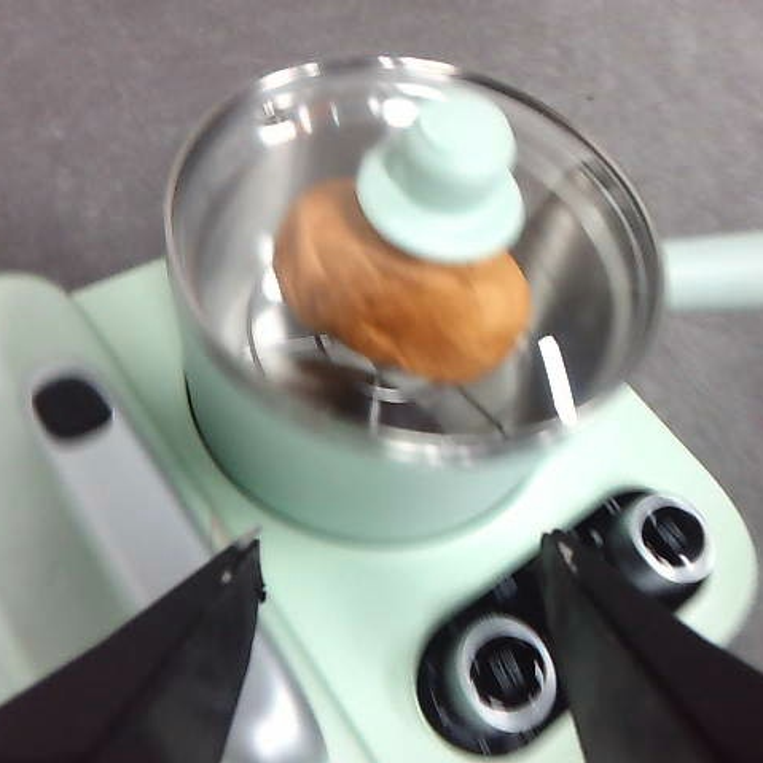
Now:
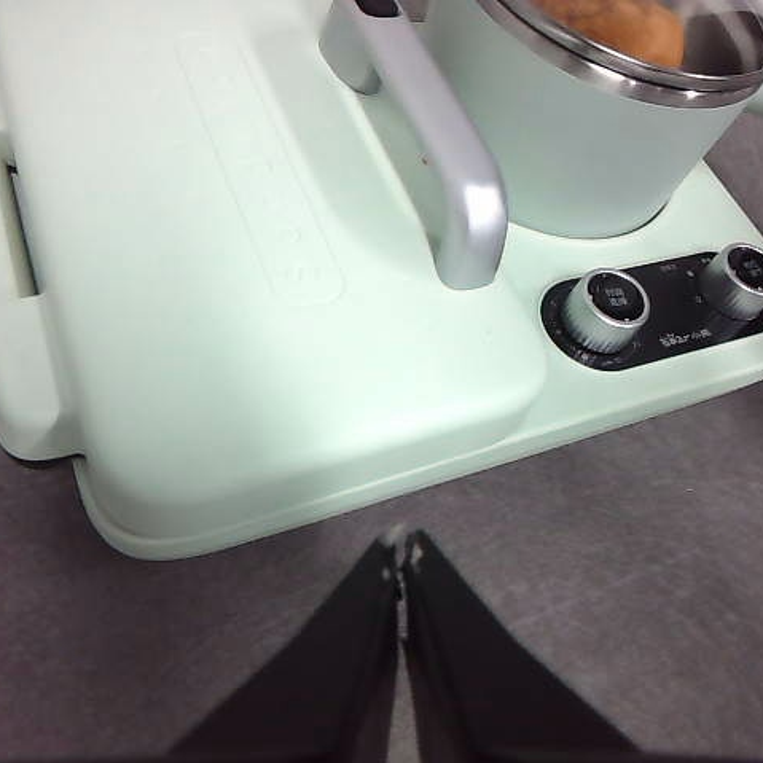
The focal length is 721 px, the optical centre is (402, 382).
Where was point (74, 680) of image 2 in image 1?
out of view
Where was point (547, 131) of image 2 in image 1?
[361, 493]
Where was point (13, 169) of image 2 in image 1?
out of view
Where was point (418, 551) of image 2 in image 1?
on the gripper
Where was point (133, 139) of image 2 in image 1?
out of view
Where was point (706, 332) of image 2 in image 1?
hidden
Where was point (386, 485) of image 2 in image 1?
out of view
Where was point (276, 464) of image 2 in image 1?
out of view
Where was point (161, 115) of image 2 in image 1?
out of view
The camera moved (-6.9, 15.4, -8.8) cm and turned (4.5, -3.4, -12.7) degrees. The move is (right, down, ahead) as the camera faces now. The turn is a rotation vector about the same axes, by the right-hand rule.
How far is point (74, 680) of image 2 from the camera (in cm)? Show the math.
Same point in image 1: out of view, so can't triangulate
Depth by eye ≈ 25.6 cm
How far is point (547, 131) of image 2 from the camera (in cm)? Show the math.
Same point in image 1: (361, 493)
Lens distortion: small
Corrected for the turn = (361, 493) rotated by (-4.5, 3.4, 12.7) degrees = (373, 544)
Disparity in y = 544 − 131 = 413 px
Pixels from centre = 544 − 382 = 162 px
Depth = (focal length × move down − pixels from centre × move ahead) / disparity = (721 × 15.4 − 162 × (-8.8)) / 413 = (11103.4 − (-1425.6)) / 413 = 12529 / 413 = 30.3 cm
